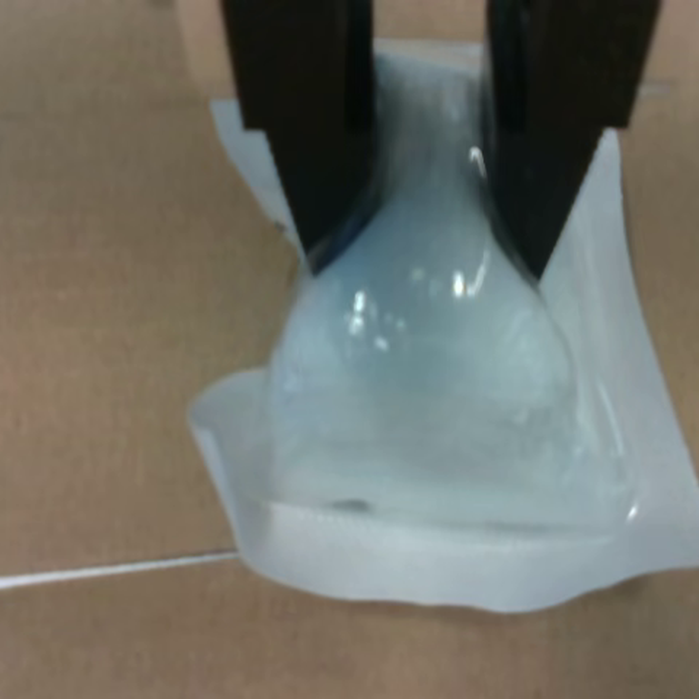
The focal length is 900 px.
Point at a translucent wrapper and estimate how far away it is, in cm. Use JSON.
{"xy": [453, 436], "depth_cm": 11.0}
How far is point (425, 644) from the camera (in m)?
0.108
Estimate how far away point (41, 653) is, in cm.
10.5
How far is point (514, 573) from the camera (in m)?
0.110
